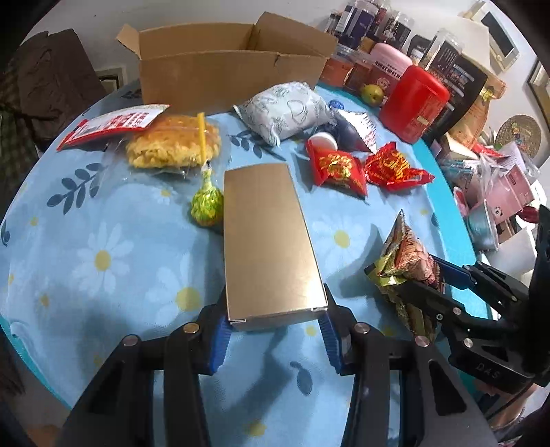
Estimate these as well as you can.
**Question:** Depth reading at the yellow lollipop at (x=206, y=203)? Measure in cm. A rough figure will do.
**Answer:** 13

**Question:** Camera-to-green fruit at (x=371, y=95) range? Measure in cm. A rough figure will do.
**Answer:** 35

**Question:** How far away does the open carton at (x=223, y=76) sit from the point where this was shot? Measure in cm. A rough figure will do.
**Answer:** 17

**Question:** Camera-to-red canister at (x=413, y=103) range? Measure in cm. A rough figure will do.
**Answer:** 26

**Question:** Compute the depth of the blue flowered cloth at (x=103, y=261) in camera coordinates. Measure in cm. A rough figure will do.
**Answer:** 11

**Question:** Distance from camera to the flat gold box at (x=268, y=241): does it exceed 5 cm? Return a boolean.
**Answer:** true

**Question:** Taking depth into account, what's the distance between the open carton at (x=223, y=76) and the white puffy bag at (x=285, y=113)? Measure in cm. A rough figure will do.
**Answer:** 8

**Question:** Next, the distance between the green fruit at (x=371, y=95) and the flat gold box at (x=268, y=241). Measure in cm. A rough figure will do.
**Answer:** 45

